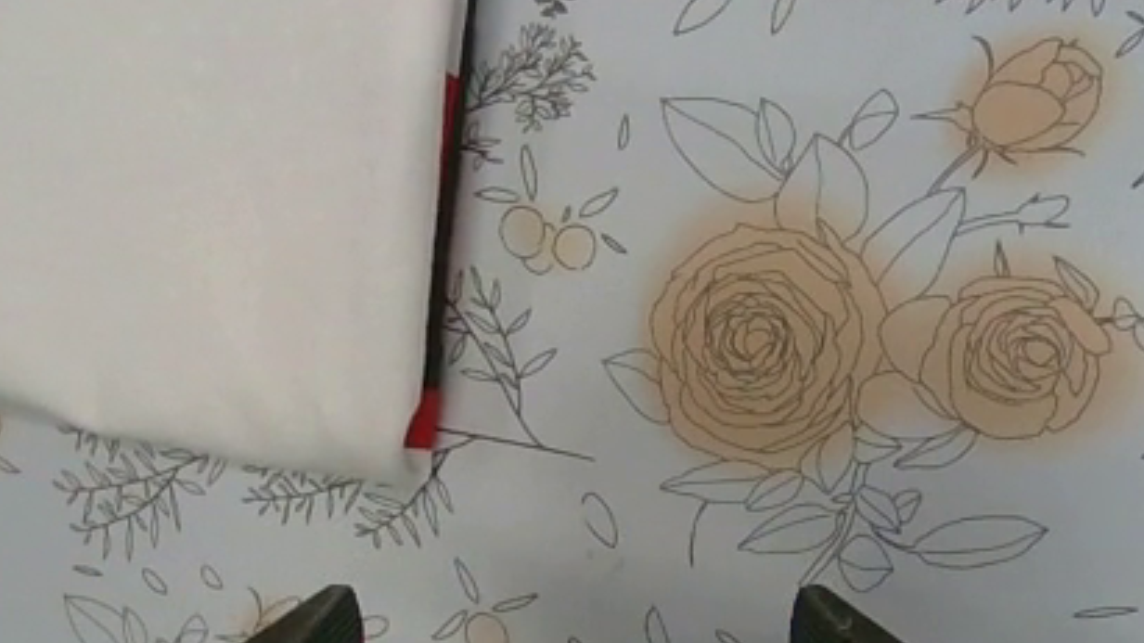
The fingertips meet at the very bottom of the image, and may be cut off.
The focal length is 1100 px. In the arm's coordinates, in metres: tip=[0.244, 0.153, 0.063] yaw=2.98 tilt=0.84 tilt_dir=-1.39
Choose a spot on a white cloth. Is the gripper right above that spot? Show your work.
White cloth: at (70, 70)
Spot straight below the gripper: (677, 553)
Error right in the image ≈ -0.116 m
Error up in the image ≈ 0.090 m
Image right, in the arm's axes = (cos(yaw), sin(yaw)) = (cos(2.98), sin(2.98)) = (-0.987, 0.161)
Image up, in the arm's axes = (-sin(yaw), cos(yaw)) = (-0.161, -0.987)
Move = error right · image right + error up · image up = -0.116 · (-0.987, 0.161) + 0.090 · (-0.161, -0.987) = (0.100, -0.108) m
Goal = tip + move = (0.244, 0.153) + (0.100, -0.108) = (0.344, 0.045) m
Length of the move = √(0.100² + (-0.108)²) = 0.147 m
Lined up (within 0.02 m)? 0.147 ≥ 0.02, so no
